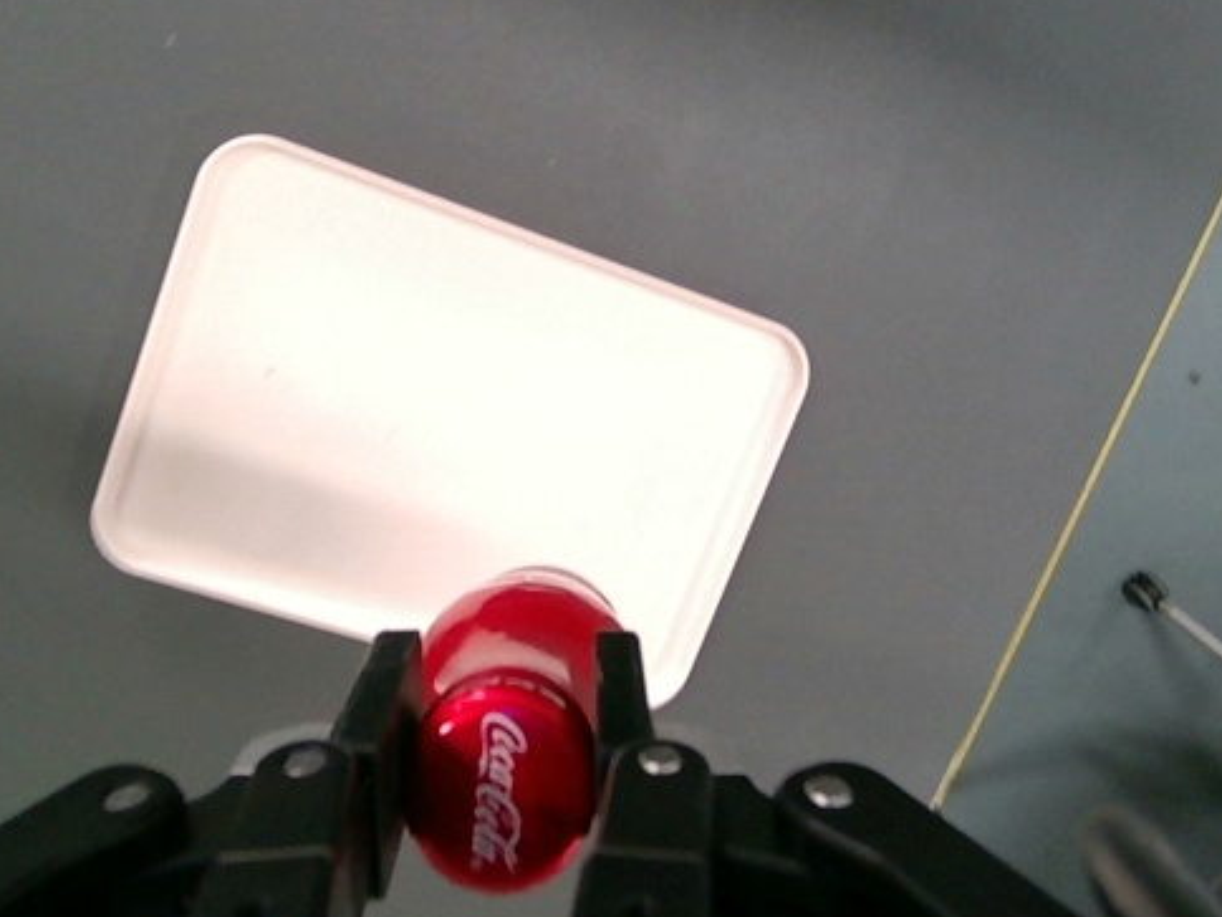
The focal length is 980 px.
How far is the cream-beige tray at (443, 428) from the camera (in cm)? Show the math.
Real size ≈ 38.3 cm
Opposite edges: (145, 336), (746, 537)
Size in the image = sqrt((746 - 145)^2 + (537 - 336)^2) = 634 px
Distance from the camera = focal length * real size / size in the image = 980 * 38.3 / 634 = 59.2 cm
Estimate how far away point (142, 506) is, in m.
0.565
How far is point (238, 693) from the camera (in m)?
0.592
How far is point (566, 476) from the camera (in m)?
0.599
